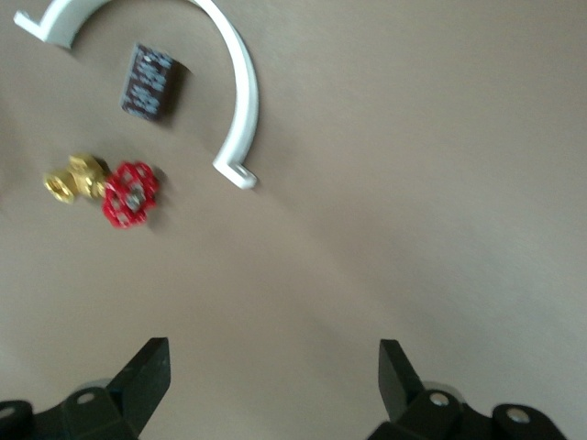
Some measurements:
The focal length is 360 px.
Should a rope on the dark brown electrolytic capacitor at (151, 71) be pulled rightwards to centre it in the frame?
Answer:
yes
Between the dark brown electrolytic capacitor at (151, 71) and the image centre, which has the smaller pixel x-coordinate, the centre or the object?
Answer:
the object
